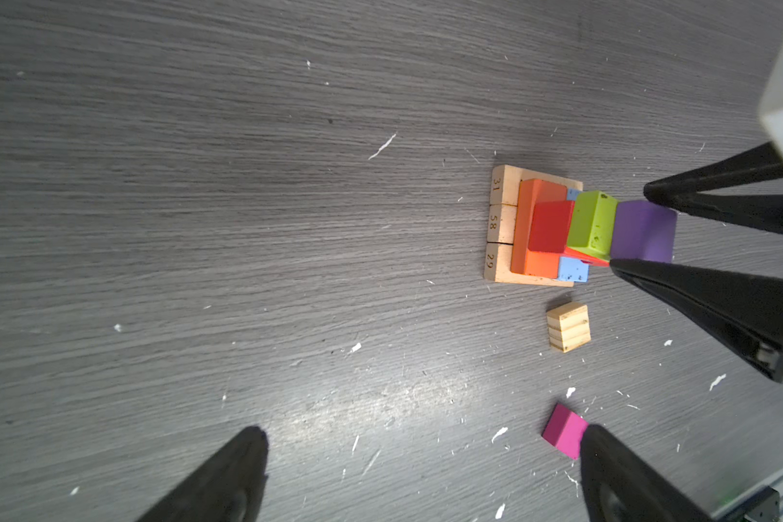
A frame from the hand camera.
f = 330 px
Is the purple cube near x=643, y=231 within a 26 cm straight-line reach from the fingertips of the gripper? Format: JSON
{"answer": true}
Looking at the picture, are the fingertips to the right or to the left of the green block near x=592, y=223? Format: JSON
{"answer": "left"}
